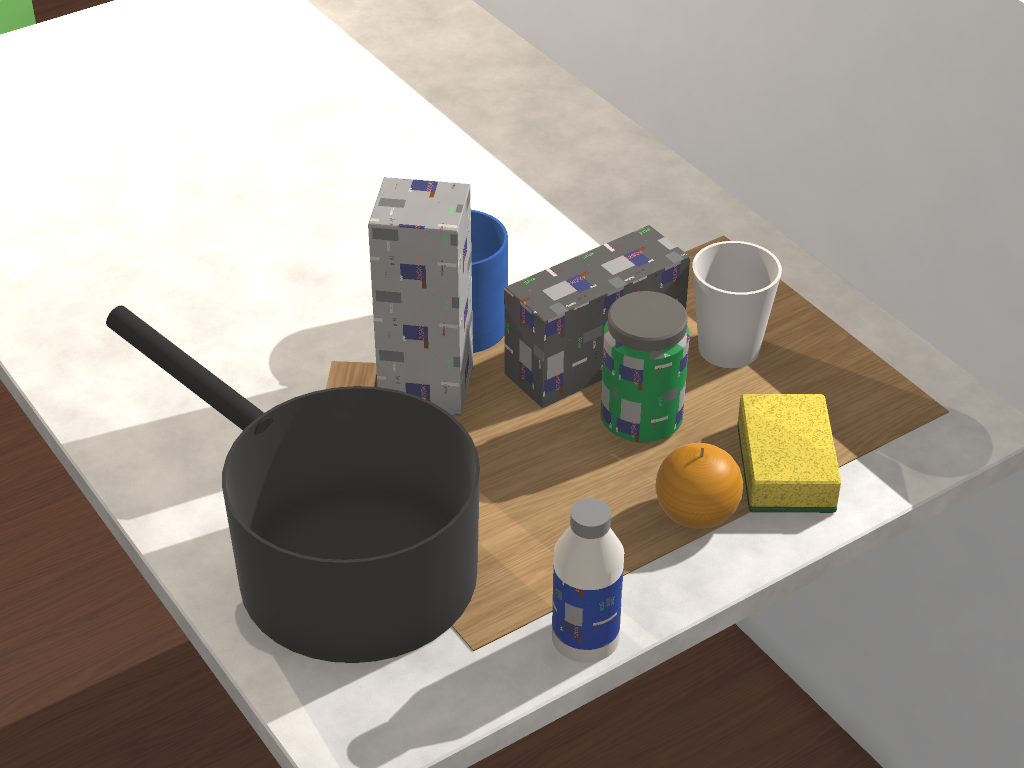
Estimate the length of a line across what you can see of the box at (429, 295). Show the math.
Real size ≈ 8.9 cm
Opposite edges: (372, 297), (471, 295)
Size in pixels = √((471 - 372)² + (297 - 295)²) = 99 px
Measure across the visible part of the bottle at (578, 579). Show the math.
Real size ≈ 5.2 cm
Opposite edges: (553, 579), (622, 581)
Size in pixels = √((622 - 553)² + (581 - 579)²) = 69 px
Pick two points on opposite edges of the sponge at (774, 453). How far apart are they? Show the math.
Real size ≈ 7.9 cm
Opposite edges: (741, 453), (835, 453)
Size in pixels = 835 - 741 = 94 px
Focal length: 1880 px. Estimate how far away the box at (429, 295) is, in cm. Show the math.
Depth = focal length × real size / size in pixels = 1880 × 8.9 / 99 = 169.0 cm
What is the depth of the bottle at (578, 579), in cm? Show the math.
Depth = focal length × real size / size in pixels = 1880 × 5.2 / 69 = 141.7 cm
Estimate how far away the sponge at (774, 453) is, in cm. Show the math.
Depth = focal length × real size / size in pixels = 1880 × 7.9 / 94 = 158.0 cm
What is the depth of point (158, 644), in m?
2.521
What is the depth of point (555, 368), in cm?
166.5
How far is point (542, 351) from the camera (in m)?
1.643
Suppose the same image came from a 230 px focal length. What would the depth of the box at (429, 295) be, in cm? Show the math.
Depth = focal length × real size / size in pixels = 230 × 8.9 / 99 = 20.7 cm
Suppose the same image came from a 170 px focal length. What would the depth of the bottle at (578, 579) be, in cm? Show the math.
Depth = focal length × real size / size in pixels = 170 × 5.2 / 69 = 12.8 cm
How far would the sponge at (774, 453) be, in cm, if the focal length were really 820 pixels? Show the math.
Depth = focal length × real size / size in pixels = 820 × 7.9 / 94 = 68.9 cm
